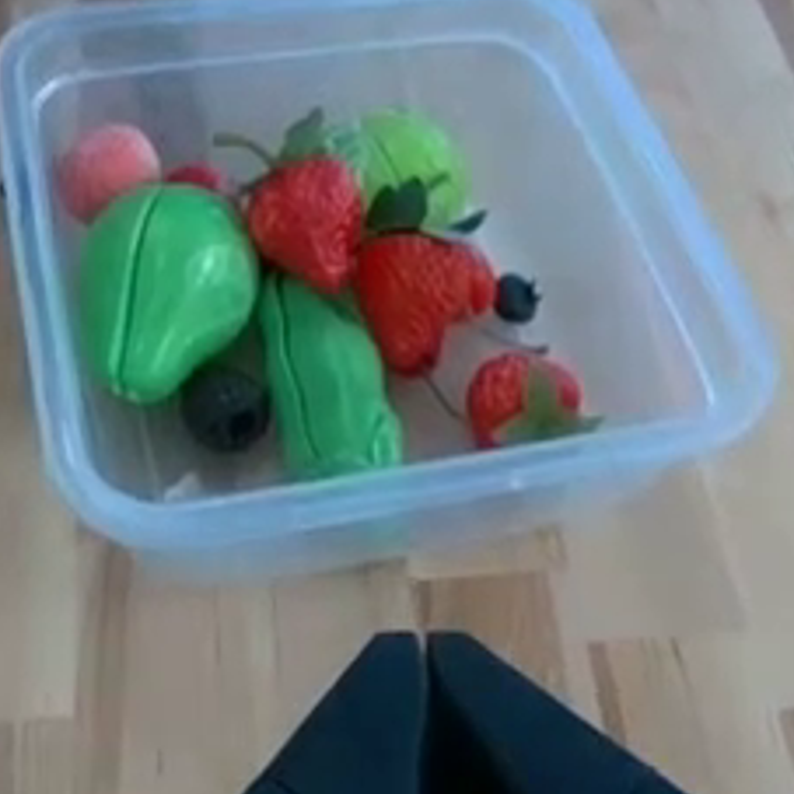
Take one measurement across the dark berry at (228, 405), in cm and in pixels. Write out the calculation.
True span ≈ 2.5 cm
Edge pixels: (183, 405), (271, 405)
Span in pixels = 271 - 183 = 88 px
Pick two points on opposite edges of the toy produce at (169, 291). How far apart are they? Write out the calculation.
True span ≈ 5.6 cm
Edge pixels: (169, 187), (169, 393)
Span in pixels = 393 - 187 = 206 px
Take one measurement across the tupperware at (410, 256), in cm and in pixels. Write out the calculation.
True span ≈ 17.2 cm
Edge pixels: (24, 312), (702, 215)
Span in pixels = √((702 - 24)² + (312 - 215)²) = 685 px
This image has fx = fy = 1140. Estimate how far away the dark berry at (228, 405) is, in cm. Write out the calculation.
Distance = focal length × true span / span in pixels = 1140 × 2.5 / 88 = 32.4 cm
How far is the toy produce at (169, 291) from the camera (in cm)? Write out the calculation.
Distance = focal length × true span / span in pixels = 1140 × 5.6 / 206 = 31.0 cm
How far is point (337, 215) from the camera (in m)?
0.308
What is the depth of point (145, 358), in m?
0.299
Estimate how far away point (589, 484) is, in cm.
27.4
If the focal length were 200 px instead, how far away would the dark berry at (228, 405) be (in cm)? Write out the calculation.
Distance = focal length × true span / span in pixels = 200 × 2.5 / 88 = 5.7 cm
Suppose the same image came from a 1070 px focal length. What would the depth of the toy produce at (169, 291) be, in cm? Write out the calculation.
Distance = focal length × true span / span in pixels = 1070 × 5.6 / 206 = 29.1 cm
